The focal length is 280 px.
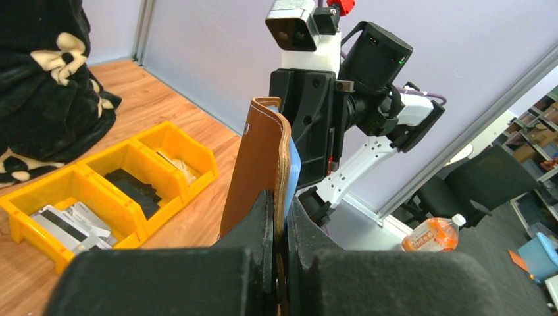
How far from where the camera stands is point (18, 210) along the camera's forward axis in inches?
15.94

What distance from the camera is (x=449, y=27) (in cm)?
68.6

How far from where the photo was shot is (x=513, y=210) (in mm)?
4475

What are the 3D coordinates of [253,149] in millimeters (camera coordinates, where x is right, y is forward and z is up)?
(-17, 154, 6)

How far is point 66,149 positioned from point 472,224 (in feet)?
8.38

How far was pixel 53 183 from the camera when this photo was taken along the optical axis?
46.8 cm

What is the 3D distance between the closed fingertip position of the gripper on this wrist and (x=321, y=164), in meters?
0.13

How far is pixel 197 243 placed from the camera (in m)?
0.59

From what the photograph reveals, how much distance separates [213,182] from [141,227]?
248mm

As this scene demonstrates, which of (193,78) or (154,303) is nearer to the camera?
(154,303)

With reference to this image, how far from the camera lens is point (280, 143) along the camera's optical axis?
115 millimetres

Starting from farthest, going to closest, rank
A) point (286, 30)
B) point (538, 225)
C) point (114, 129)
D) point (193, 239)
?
point (538, 225)
point (114, 129)
point (193, 239)
point (286, 30)

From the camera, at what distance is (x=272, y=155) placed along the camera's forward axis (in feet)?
0.43

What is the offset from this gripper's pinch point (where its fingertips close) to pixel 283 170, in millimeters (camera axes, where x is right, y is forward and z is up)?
(0, -46, 15)

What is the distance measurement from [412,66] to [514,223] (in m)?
4.63

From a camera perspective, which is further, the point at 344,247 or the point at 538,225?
the point at 538,225

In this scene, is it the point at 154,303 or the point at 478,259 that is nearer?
the point at 154,303

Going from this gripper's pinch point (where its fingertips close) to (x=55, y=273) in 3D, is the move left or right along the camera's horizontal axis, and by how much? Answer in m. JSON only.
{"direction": "left", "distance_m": 0.355}

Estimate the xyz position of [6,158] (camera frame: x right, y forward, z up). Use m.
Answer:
(-0.467, 0.472, 0.003)

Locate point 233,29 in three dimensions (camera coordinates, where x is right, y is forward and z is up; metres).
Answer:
(-0.156, 0.868, 0.404)

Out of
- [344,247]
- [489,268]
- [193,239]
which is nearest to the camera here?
[193,239]

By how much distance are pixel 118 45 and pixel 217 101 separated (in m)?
0.35

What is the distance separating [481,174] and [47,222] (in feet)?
9.07

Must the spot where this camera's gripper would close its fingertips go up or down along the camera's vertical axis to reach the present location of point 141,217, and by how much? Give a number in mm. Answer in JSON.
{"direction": "down", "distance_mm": 82}

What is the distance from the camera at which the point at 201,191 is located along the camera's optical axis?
0.68 metres

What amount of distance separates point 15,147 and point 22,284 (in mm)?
218

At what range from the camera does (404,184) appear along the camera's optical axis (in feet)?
2.97
